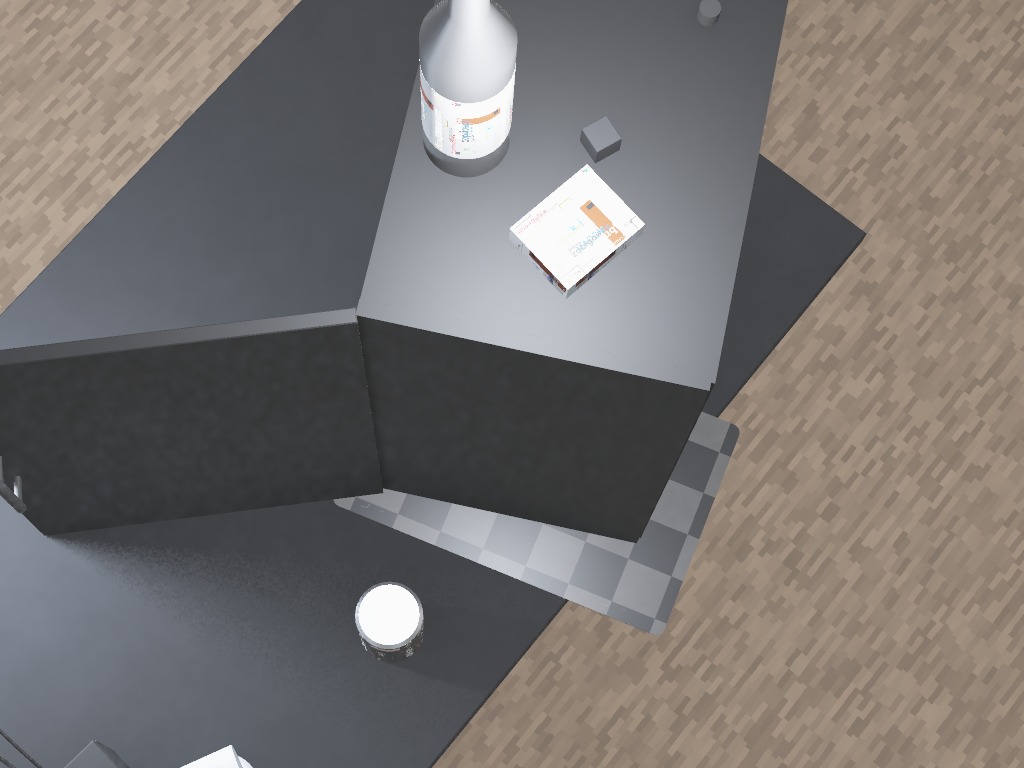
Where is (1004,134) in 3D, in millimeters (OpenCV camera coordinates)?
(881, -446, 3344)

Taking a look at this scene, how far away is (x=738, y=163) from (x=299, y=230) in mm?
793

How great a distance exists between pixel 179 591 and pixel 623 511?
52.3 cm

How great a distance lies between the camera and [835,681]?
10.034ft

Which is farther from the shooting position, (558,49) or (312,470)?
(312,470)

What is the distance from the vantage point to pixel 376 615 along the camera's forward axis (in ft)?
6.665

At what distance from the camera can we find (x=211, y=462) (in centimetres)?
194.0

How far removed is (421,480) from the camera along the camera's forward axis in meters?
2.102

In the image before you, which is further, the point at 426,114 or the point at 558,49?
the point at 558,49

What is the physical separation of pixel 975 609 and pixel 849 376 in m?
0.444

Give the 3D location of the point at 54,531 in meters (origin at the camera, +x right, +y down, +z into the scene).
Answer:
(-0.523, 0.169, 2.137)

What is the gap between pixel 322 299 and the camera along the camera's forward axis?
224.7 centimetres

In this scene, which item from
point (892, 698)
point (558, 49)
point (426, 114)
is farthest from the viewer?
point (892, 698)

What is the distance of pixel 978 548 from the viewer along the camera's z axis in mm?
3129

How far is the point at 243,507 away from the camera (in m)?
2.151

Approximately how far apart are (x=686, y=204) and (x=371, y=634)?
66.8 centimetres

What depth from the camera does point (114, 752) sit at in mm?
2073
